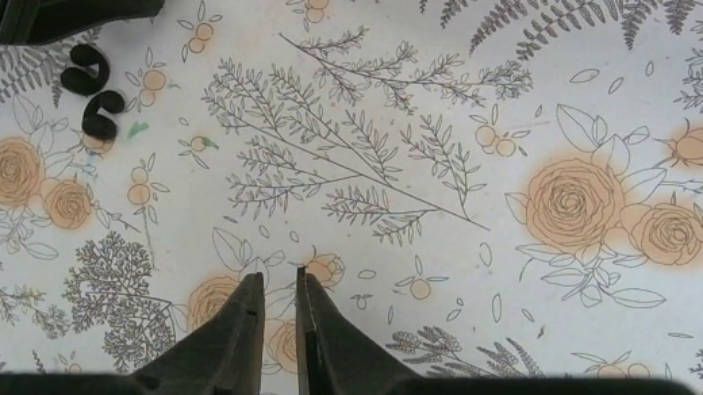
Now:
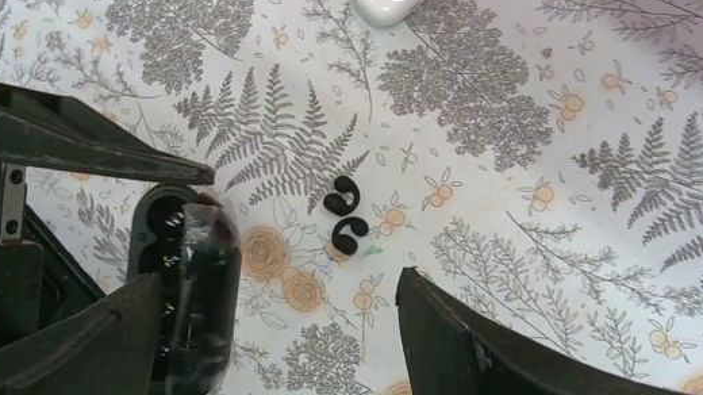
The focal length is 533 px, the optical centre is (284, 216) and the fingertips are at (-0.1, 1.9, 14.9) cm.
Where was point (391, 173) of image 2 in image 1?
[139, 29]
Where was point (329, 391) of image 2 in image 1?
[123, 319]
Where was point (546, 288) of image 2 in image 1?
[346, 113]
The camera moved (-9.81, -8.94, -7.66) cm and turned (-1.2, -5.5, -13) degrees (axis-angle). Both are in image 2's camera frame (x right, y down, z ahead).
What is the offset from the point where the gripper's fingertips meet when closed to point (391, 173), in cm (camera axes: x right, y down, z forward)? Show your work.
Match in image 1: (139, 29)
Lens distortion: small
With the camera's turn undone = (139, 29) rotated by (1.2, 5.5, 13) degrees = (238, -2)
Parallax in y = -2 - 173 = -175 px
Pixels from centre = -2 - 216 = -218 px
Depth = (focal length * move down - pixels from centre * move ahead) / parallax = (533 * (-8.94) - (-218) * (-7.66)) / (-175) = (-4765.02 - 1669.88) / (-175) = -6434.9 / (-175) = 36.8 cm
Right of the camera = (x - centre x) * depth / focal length = (391 - 284) * 36.8 / 533 = 7.4 cm
Down from the camera = (y - centre y) * depth / focal length = (173 - 216) * 36.8 / 533 = -3.0 cm
From the fingertips = (right, down, depth) - fingertips = (7.4, -3.0, 36.8) - (-0.1, 1.9, 14.9) = (7.5, -4.9, 21.9) cm
Between the fingers? no
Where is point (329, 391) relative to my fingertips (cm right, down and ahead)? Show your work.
Match in image 1: (123, 319)
Lens distortion: small
With the camera's turn undone = (123, 319) rotated by (1.2, 5.5, 13) degrees = (160, 273)
Parallax in x = 160 - 329 = -169 px
Pixels from centre = 160 - 284 = -124 px
Depth = (focal length * move right - pixels from centre * move ahead) / parallax = (533 * (-9.81) - (-124) * (-7.66)) / (-169) = (-5228.73 - 949.84) / (-169) = -6178.57 / (-169) = 36.6 cm
Right of the camera = (x - centre x) * depth / focal length = (329 - 284) * 36.6 / 533 = 3.1 cm
Down from the camera = (y - centre y) * depth / focal length = (391 - 216) * 36.6 / 533 = 12.0 cm
From the fingertips = (right, down, depth) - fingertips = (3.1, 12.0, 36.6) - (-0.1, 1.9, 14.9) = (3.2, 10.1, 21.7) cm
Between the fingers? no
